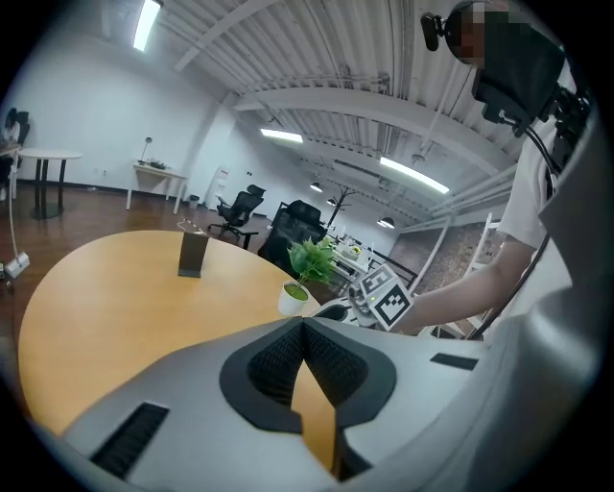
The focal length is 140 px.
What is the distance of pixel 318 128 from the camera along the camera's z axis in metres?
3.011

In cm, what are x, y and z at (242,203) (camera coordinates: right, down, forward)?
(-102.4, -64.1, 227.7)

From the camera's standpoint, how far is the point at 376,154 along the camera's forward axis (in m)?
2.928

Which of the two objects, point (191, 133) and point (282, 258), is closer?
point (282, 258)

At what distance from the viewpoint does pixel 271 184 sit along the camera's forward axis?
5.506 metres

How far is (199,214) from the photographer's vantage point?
285.9 cm

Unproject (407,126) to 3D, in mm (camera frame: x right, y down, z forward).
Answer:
(1319, -1464, 1308)

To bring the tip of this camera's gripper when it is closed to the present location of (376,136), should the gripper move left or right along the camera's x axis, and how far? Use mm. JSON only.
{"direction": "right", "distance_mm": 1462}

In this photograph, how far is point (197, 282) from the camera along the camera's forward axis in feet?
1.418

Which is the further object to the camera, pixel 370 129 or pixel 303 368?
pixel 370 129

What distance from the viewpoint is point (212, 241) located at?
0.736 m

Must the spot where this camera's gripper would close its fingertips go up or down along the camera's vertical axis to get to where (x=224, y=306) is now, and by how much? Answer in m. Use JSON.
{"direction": "down", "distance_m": 0.154}

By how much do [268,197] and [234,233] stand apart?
10.841ft

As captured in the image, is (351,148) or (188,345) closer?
(188,345)

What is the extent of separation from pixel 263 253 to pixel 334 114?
9.607 feet

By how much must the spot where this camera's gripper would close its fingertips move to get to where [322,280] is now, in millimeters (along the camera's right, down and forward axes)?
(54, 70, 341)

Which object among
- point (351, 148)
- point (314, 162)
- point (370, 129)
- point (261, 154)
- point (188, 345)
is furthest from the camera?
point (314, 162)

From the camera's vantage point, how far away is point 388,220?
4.356m

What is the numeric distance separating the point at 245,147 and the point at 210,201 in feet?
6.316

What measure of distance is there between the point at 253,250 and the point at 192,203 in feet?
6.650

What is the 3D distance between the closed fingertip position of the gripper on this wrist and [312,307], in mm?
567

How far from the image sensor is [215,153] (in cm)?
293.9

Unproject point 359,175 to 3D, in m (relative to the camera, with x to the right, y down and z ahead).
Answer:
(1.654, -1.960, 3.915)

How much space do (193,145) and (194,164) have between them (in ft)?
1.554

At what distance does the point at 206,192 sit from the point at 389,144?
14.799 ft

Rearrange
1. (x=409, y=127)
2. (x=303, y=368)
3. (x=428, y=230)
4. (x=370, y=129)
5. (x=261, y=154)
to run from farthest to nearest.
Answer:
(x=261, y=154) → (x=428, y=230) → (x=370, y=129) → (x=409, y=127) → (x=303, y=368)

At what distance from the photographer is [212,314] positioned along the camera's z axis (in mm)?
356
